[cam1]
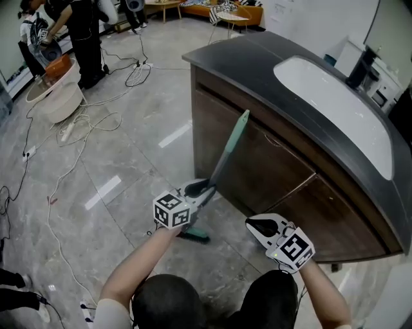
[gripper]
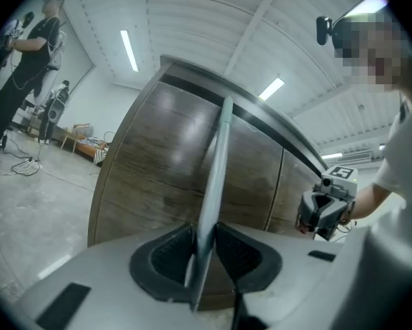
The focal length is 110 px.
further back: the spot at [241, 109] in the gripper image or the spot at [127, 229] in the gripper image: the spot at [241, 109] in the gripper image
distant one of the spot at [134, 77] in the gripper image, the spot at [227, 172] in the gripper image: the spot at [134, 77] in the gripper image
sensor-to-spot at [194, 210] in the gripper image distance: 20 centimetres
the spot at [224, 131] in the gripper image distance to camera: 17 centimetres
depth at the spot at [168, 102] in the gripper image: 21 centimetres
